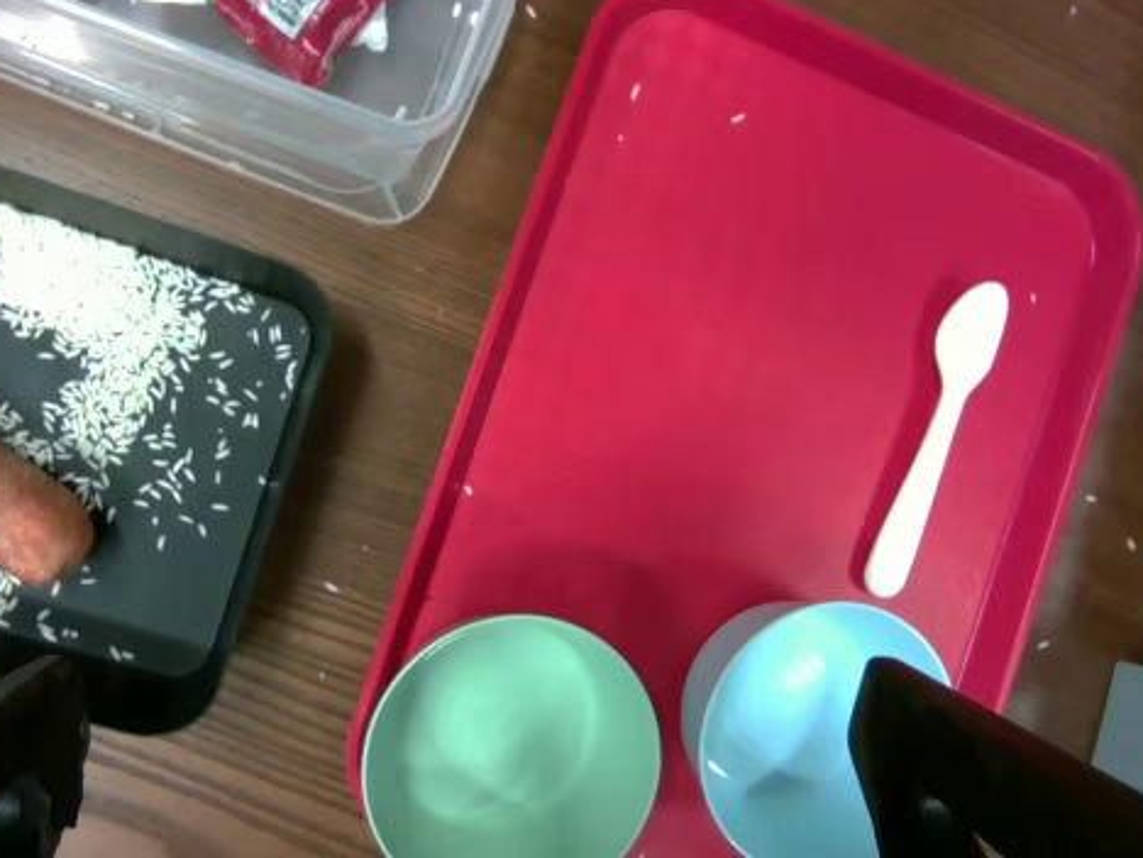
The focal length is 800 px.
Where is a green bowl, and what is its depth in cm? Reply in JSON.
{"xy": [514, 759], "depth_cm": 35.1}
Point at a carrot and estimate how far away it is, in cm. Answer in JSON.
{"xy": [15, 507], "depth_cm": 29.0}
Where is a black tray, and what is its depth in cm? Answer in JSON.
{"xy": [145, 700], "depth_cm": 32.7}
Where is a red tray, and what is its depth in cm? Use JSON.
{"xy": [792, 187], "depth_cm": 37.4}
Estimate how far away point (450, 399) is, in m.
0.35
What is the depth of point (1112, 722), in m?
0.40
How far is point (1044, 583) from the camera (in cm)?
38.5
